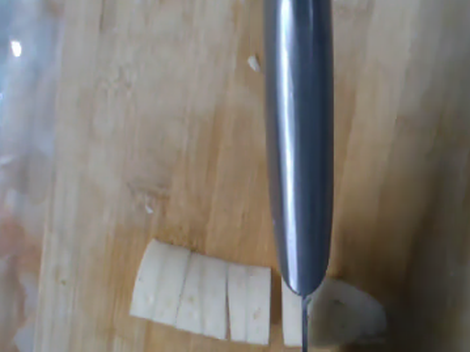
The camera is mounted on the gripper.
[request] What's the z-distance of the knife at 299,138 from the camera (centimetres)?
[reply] around 14.3 cm
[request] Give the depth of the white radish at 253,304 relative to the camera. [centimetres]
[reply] around 27.6 cm
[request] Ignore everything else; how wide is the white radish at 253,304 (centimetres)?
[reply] around 1.9 cm
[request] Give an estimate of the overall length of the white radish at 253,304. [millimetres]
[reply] around 36 mm
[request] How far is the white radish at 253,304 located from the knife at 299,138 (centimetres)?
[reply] around 14.8 cm
